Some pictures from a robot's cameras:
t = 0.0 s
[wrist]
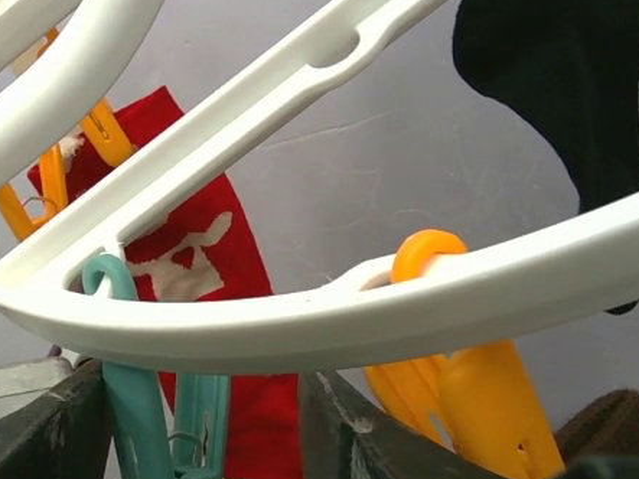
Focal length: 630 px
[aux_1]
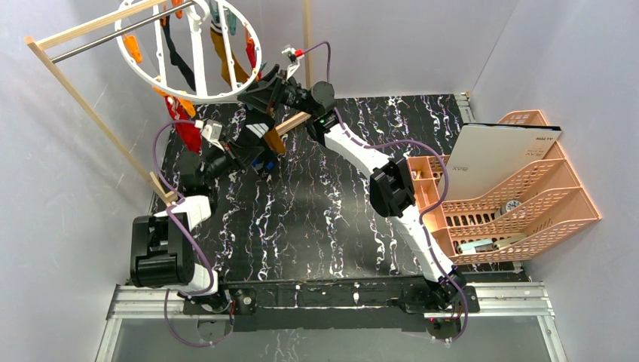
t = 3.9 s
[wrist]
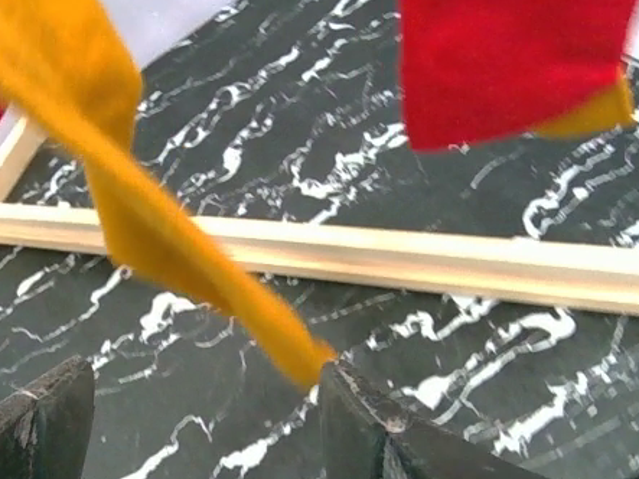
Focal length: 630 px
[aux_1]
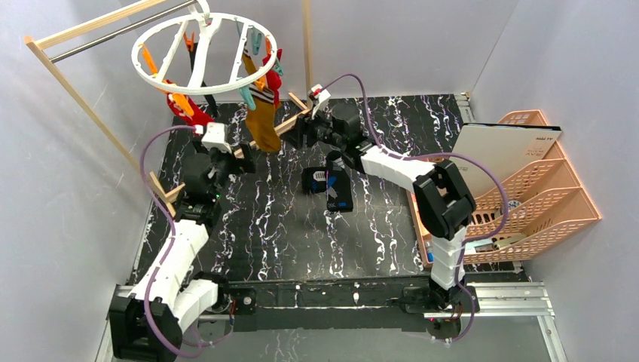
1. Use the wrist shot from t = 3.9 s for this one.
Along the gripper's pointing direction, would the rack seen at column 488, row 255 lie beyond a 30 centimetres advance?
No
